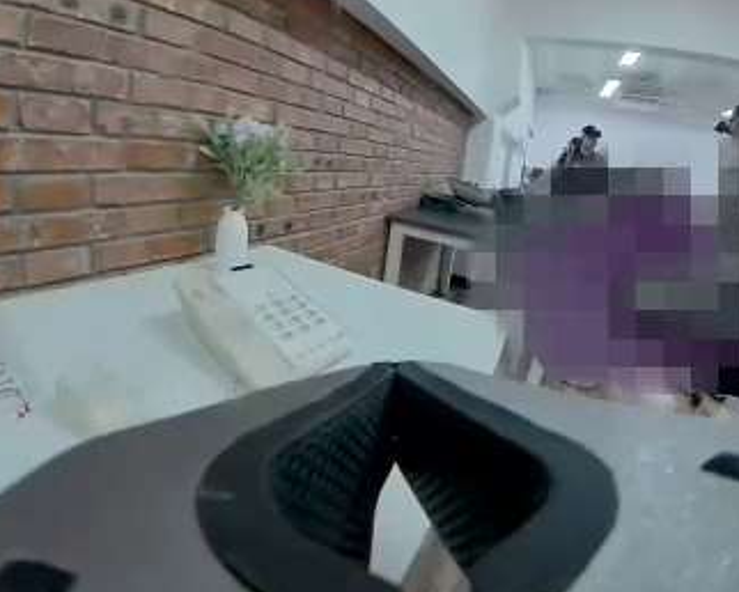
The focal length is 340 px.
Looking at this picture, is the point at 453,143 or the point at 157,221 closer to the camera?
the point at 157,221

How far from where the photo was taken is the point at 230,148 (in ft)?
2.016

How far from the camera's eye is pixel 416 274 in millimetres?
2066

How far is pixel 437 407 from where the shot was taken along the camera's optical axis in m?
0.093

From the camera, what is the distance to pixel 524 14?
6.149ft

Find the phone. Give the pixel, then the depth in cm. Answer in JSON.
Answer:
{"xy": [260, 320], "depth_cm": 43.9}

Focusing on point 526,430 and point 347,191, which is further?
point 347,191

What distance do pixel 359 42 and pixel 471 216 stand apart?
42.63 inches

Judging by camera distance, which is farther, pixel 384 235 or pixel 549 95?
pixel 549 95

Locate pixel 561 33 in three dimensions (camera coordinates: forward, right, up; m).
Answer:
(1.797, 1.410, 1.815)

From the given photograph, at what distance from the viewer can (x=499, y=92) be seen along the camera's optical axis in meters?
2.212

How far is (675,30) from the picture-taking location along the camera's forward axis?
1365mm

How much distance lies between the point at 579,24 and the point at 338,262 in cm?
241.5

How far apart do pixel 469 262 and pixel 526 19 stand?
1971 mm

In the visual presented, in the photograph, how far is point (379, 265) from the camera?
5.167 ft

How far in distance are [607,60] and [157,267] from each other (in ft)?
16.786

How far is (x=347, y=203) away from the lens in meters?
1.178

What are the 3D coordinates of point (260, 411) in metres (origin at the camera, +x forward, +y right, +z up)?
(0.083, -0.025, -0.028)
